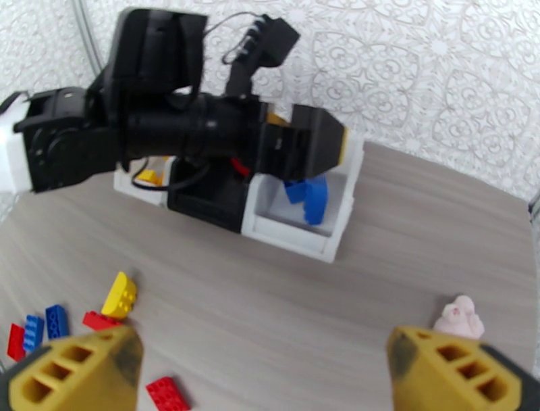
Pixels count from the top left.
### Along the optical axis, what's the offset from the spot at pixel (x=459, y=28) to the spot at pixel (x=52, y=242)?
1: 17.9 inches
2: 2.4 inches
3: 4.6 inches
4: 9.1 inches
3

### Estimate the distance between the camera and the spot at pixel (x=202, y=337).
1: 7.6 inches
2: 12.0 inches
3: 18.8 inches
2

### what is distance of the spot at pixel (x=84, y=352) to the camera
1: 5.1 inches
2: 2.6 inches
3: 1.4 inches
2

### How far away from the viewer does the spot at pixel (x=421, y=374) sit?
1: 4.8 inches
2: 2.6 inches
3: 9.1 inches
2

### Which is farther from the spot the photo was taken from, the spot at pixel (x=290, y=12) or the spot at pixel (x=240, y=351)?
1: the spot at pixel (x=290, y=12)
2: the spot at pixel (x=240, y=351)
1

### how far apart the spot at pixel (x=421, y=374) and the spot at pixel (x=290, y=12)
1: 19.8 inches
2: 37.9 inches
1

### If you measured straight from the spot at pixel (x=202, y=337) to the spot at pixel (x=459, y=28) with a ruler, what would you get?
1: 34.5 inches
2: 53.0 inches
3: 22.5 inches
3

